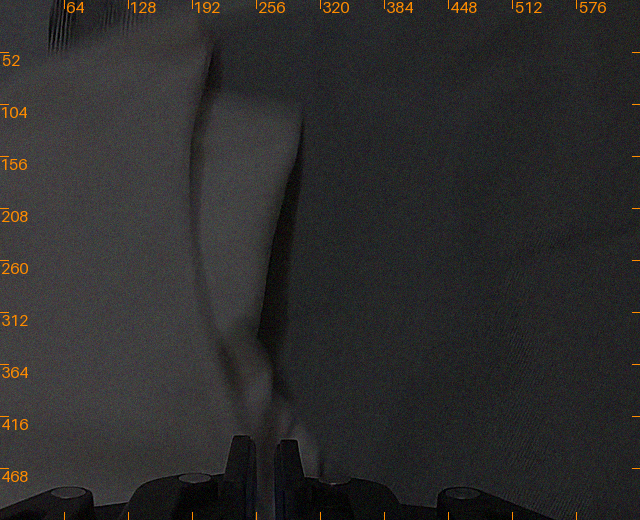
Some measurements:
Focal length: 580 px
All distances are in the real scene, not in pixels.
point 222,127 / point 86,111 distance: 3 inches
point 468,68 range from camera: 11 inches
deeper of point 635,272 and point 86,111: point 86,111
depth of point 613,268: 9 inches
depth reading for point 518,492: 8 inches
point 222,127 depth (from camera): 11 inches
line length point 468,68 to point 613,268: 5 inches
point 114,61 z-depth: 12 inches
